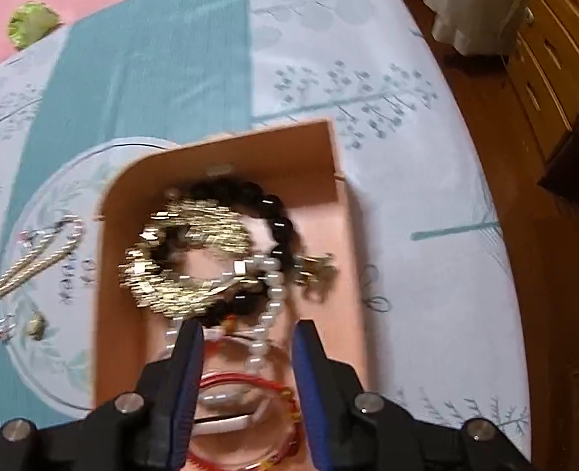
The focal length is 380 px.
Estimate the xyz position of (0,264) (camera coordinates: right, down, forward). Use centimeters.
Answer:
(-24.0, 2.5, 25.0)

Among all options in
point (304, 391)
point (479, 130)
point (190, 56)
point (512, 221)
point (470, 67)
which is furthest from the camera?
point (470, 67)

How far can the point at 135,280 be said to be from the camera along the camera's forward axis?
19.1 cm

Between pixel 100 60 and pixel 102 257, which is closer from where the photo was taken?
pixel 102 257

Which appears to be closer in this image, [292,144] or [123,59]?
[292,144]

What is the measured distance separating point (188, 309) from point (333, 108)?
160 millimetres

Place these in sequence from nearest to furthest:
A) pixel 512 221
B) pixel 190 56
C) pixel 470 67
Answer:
pixel 190 56, pixel 512 221, pixel 470 67

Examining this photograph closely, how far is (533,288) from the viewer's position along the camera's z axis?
780 mm

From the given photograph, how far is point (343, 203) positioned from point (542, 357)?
85.3 centimetres

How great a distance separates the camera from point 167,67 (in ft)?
0.956

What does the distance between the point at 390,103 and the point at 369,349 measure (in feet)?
0.518

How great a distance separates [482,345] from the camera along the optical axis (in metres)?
0.178

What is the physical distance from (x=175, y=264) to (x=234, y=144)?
7.9 cm

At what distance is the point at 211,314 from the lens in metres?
0.187

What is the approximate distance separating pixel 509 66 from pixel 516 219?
44.6 cm

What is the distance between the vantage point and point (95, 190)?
256 mm

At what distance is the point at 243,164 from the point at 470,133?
37.21 inches

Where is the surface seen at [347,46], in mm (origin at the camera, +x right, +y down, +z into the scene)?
(48, -145, 265)

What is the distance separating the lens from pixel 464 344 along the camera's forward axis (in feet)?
0.591

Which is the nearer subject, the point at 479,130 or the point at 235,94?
the point at 235,94

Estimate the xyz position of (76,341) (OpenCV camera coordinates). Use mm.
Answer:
(-139, 71, 215)

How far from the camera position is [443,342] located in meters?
0.183

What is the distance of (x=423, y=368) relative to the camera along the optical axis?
0.590ft
